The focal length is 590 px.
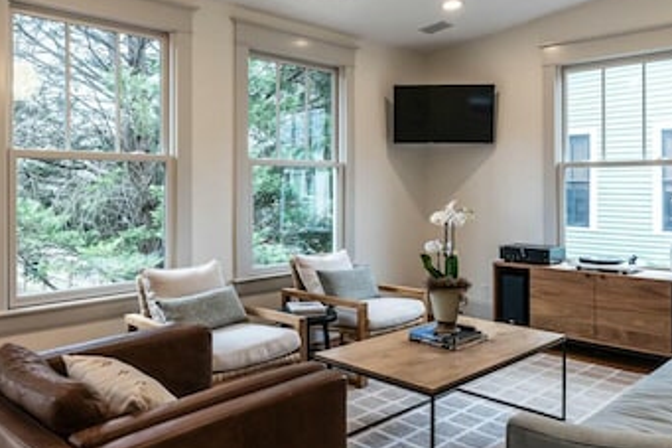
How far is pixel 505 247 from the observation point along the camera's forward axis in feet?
15.5

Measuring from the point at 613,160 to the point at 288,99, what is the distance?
2588mm

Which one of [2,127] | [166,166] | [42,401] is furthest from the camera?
[166,166]

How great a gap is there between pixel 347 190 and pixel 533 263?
1.59 metres

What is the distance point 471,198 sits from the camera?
532 centimetres

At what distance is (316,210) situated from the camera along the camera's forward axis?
489 cm

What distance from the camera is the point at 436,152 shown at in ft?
18.3

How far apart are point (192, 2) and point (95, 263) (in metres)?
1.81

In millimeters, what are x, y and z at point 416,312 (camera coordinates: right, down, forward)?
(550, 586, 4054)

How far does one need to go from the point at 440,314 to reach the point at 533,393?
967 mm

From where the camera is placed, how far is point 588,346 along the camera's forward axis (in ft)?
14.8

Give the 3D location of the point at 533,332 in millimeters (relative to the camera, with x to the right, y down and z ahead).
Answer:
(1073, 576, 3256)

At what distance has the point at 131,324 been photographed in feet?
11.1

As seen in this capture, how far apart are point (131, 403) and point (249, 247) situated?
8.82ft

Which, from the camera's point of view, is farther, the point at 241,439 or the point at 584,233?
the point at 584,233

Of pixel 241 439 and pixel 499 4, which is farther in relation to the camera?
pixel 499 4

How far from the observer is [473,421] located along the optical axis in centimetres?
325

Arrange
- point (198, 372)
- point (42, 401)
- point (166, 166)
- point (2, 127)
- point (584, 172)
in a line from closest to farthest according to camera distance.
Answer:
point (42, 401), point (198, 372), point (2, 127), point (166, 166), point (584, 172)

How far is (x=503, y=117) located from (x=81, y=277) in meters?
3.55

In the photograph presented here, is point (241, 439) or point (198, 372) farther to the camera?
point (198, 372)

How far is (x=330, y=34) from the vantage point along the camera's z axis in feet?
15.5

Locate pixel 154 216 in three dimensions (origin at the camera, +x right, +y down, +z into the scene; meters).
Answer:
(-1.18, -0.06, 3.86)

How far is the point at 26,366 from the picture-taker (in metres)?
1.69
